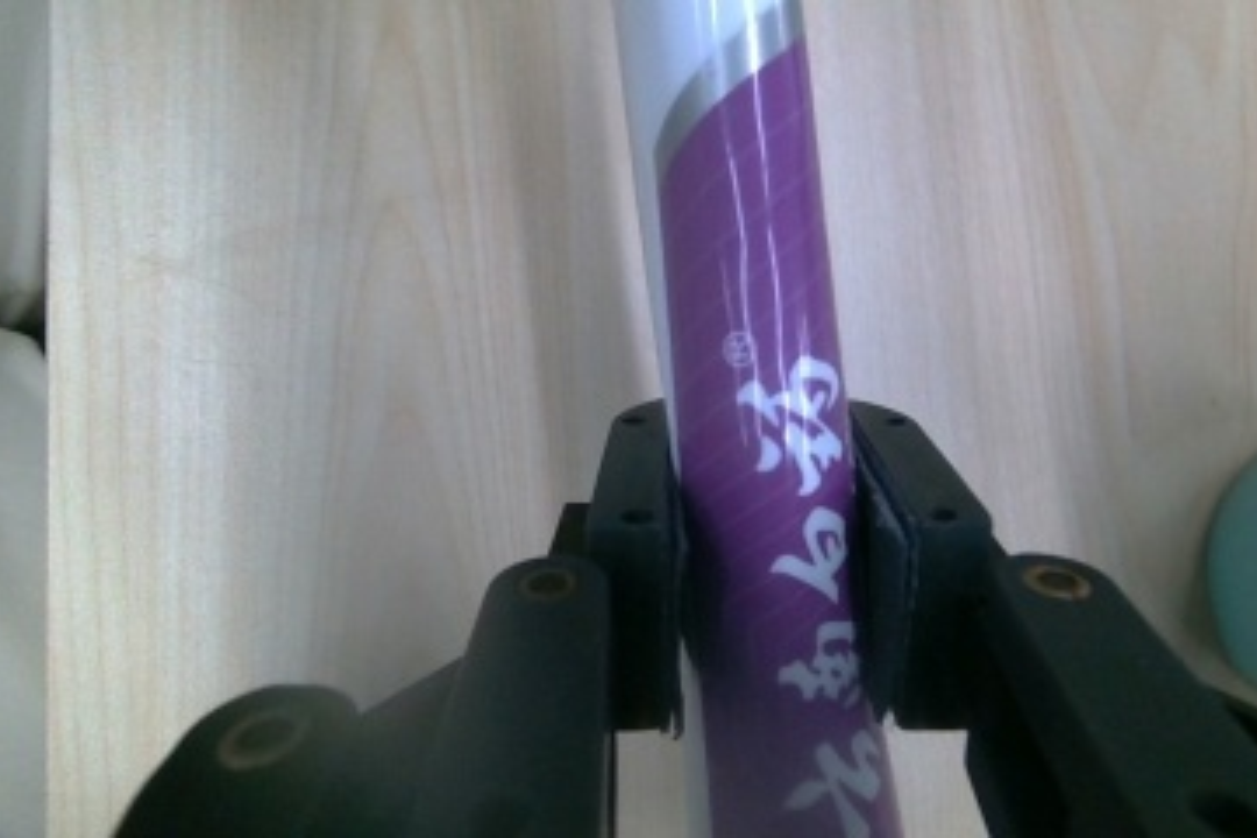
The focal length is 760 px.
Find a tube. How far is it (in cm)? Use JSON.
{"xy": [717, 96], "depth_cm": 8.2}
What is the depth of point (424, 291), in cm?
16.1
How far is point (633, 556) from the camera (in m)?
0.07
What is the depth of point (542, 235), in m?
0.16
